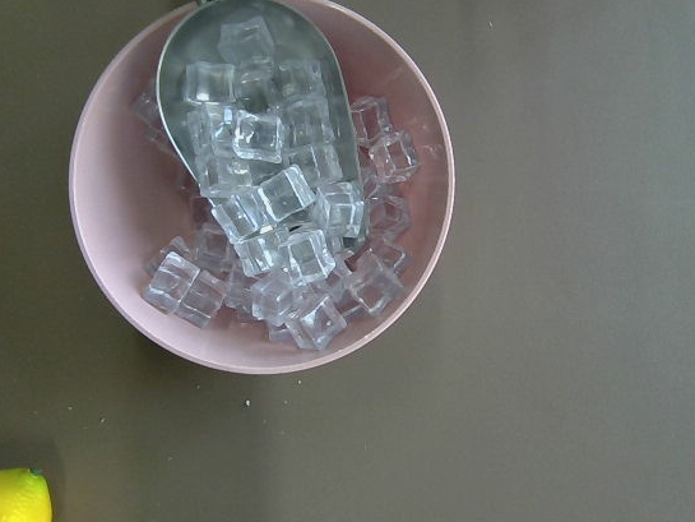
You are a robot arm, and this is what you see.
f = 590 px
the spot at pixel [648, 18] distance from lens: 409 millimeters
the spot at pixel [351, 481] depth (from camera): 393 millimeters
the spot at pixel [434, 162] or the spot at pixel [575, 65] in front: the spot at pixel [434, 162]
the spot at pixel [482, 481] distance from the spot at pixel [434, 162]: 218 millimeters
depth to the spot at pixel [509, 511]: 392 millimeters
